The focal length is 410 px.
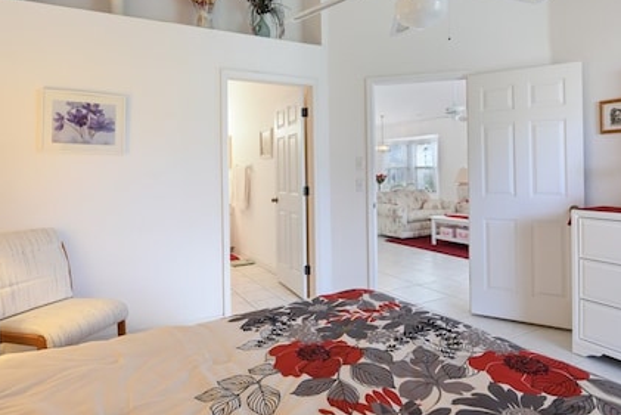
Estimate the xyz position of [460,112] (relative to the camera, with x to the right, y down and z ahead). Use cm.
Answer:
(250, -159, 679)

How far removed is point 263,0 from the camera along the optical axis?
10.9ft

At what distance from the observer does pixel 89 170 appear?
2705 millimetres

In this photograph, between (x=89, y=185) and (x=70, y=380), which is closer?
(x=70, y=380)

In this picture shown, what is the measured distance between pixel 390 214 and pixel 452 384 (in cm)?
642

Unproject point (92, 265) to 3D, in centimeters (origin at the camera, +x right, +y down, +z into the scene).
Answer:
(-145, 37, 276)

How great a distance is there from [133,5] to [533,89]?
3.09 m

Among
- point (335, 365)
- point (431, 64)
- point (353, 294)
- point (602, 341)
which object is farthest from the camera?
point (431, 64)

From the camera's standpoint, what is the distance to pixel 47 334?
79.5 inches

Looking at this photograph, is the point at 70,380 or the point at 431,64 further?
the point at 431,64

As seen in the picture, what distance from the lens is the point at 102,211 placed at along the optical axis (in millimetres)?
2769

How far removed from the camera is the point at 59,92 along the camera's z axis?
2541 millimetres

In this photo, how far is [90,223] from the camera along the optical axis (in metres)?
2.74

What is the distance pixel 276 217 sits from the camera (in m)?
4.54

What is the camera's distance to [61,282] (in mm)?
2452

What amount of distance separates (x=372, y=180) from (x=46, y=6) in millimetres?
2687

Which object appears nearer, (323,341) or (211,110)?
(323,341)

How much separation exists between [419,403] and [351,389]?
0.18 m

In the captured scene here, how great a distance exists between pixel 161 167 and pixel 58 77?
848 mm

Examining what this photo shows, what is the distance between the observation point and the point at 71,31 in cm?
255

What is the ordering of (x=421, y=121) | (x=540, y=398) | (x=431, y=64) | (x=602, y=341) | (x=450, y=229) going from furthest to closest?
(x=421, y=121), (x=450, y=229), (x=431, y=64), (x=602, y=341), (x=540, y=398)

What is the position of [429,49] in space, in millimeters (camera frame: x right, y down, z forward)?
(1015, -1349, 3431)

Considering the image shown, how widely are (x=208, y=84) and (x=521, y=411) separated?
2.78 meters
